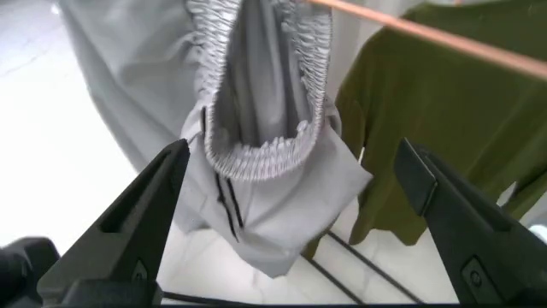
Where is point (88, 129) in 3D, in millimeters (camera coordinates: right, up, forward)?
(-1051, 138, 1565)

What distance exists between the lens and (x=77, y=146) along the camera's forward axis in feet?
4.82

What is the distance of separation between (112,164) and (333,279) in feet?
3.89

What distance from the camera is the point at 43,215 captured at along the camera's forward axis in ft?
3.93

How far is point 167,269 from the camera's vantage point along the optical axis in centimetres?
106.2

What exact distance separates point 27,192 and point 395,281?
1.65m

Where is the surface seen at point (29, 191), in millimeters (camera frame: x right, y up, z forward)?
(-1142, -178, 1279)

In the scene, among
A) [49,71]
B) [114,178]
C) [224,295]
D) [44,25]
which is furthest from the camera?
[44,25]

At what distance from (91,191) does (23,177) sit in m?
0.37

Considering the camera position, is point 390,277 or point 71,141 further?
point 71,141

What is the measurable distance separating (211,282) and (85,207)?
0.69m

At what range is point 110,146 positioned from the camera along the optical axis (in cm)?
147.5

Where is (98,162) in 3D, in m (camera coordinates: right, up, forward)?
(-0.888, -0.048, 1.402)

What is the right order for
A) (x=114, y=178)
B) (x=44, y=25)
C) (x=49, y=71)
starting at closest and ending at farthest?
(x=114, y=178)
(x=49, y=71)
(x=44, y=25)

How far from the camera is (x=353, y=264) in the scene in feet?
3.50

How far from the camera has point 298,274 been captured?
106.3 cm

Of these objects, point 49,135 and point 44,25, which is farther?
point 44,25

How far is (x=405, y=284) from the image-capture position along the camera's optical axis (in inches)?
39.51

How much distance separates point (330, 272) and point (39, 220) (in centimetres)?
125.6

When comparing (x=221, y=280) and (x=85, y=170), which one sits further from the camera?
(x=85, y=170)

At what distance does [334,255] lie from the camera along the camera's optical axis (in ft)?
3.61

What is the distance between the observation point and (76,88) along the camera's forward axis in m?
1.83

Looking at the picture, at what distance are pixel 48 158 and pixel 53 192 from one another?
0.24 metres
